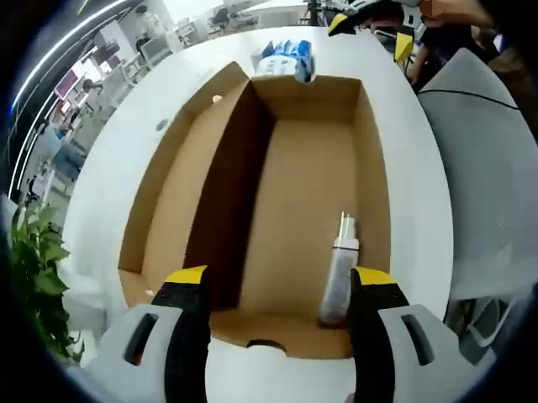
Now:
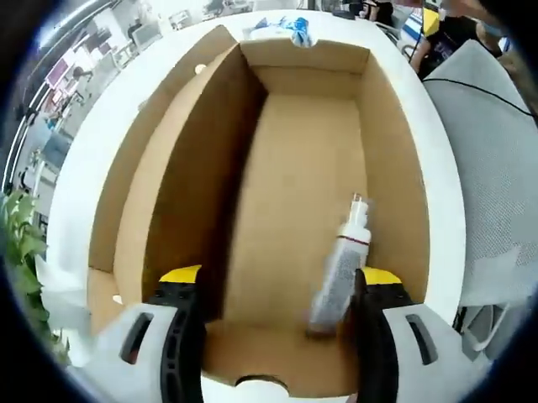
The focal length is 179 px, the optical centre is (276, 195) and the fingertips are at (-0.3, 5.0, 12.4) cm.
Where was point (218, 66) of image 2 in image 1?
[235, 103]
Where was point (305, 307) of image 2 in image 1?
[310, 298]
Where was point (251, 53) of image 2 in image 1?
[261, 88]
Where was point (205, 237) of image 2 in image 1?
[229, 240]
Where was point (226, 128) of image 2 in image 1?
[244, 154]
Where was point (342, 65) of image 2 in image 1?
[338, 95]
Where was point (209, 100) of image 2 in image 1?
[230, 131]
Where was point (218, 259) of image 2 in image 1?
[238, 259]
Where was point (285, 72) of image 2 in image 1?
[290, 101]
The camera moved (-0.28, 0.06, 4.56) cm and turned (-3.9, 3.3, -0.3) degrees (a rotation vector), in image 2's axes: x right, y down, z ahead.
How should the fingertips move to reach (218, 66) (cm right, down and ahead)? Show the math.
Match in image 1: (235, 103)
Lens distortion: too large to triangulate
Depth by eye ≈ 13.0 cm
Right of the camera ≈ -5.5 cm
Down from the camera ≈ -12.2 cm
From the fingertips = (right, down, depth) - fingertips = (-5.5, -12.2, 13.0) - (-0.3, 5.0, 12.4) = (-5.2, -17.2, 0.6) cm
If I closed now, would that point be between the fingertips? no
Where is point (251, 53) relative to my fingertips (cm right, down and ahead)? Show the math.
Match in image 1: (261, 88)
Lens distortion: too large to triangulate
Depth by eye ≈ 15.8 cm
Right of the camera ≈ -2.9 cm
Down from the camera ≈ -16.6 cm
From the fingertips = (right, down, depth) - fingertips = (-2.9, -16.6, 15.8) - (-0.3, 5.0, 12.4) = (-2.6, -21.6, 3.4) cm
If I closed now, would that point be between the fingertips? no
